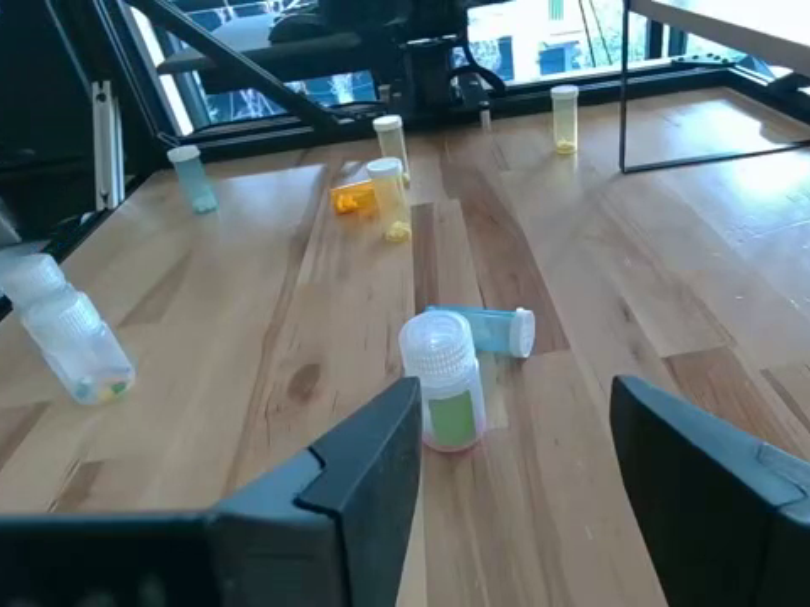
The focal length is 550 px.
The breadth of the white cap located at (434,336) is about 3.0 centimetres.
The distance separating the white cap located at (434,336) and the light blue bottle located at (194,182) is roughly 41.9 centimetres.
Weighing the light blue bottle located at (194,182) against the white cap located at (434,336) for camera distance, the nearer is the white cap.
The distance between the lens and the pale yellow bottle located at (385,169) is 40.8 centimetres.
